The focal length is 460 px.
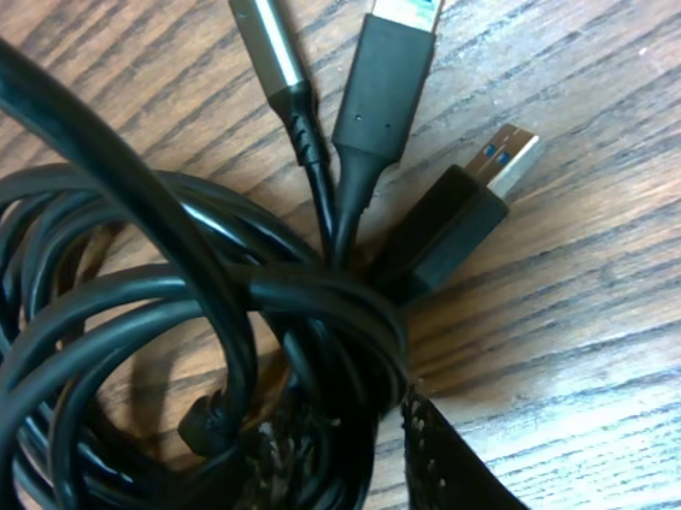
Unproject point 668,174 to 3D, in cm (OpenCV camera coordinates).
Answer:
(6.3, -1.5, 8.5)

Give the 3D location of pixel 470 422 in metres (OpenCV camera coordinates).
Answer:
(0.030, 0.038, 0.103)

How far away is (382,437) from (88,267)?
8.5 cm

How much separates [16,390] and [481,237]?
0.094 metres

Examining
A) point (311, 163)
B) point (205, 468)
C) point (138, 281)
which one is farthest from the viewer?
point (205, 468)

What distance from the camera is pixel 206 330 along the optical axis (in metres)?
0.115

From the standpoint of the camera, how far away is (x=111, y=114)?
111 millimetres

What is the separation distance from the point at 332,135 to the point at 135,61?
50 millimetres

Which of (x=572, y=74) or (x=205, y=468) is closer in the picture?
(x=572, y=74)

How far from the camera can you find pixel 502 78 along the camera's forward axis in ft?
0.293

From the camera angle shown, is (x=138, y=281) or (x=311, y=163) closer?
(x=138, y=281)

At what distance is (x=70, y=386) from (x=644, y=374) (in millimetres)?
120

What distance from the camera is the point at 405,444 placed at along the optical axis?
0.098 m

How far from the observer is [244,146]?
4.11 inches

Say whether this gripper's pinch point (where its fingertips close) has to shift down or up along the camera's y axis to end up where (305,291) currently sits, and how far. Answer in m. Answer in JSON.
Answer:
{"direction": "up", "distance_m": 0.028}

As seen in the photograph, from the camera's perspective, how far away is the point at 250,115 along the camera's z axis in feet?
0.337

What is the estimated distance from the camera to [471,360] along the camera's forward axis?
10.1cm

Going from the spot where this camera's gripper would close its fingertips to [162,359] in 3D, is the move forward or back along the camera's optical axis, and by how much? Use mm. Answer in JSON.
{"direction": "forward", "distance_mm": 24}

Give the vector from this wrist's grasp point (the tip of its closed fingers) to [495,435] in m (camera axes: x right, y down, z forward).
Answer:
(0.032, 0.007, 0.007)

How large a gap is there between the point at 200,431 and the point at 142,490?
0.078ft

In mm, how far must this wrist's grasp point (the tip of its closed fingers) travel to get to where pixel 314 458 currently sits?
12

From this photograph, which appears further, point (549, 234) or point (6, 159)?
point (6, 159)

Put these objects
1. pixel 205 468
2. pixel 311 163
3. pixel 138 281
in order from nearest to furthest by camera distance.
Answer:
pixel 138 281, pixel 311 163, pixel 205 468

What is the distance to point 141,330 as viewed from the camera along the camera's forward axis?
0.273 ft

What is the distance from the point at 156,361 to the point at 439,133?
89 millimetres

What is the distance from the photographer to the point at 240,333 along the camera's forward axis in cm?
7.8

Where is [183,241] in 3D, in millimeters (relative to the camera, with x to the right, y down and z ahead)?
(-21, -2, 64)
